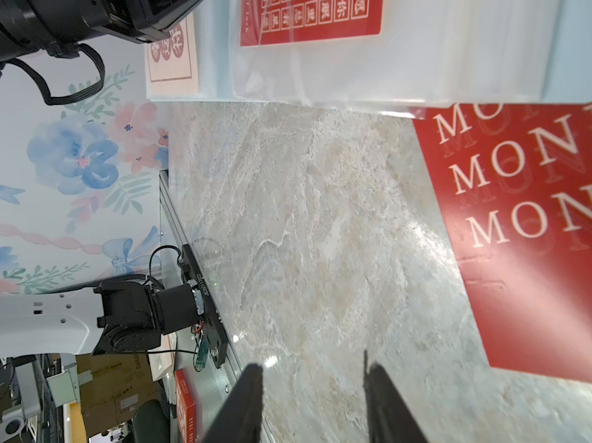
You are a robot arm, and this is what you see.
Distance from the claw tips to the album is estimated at 12.7 cm.
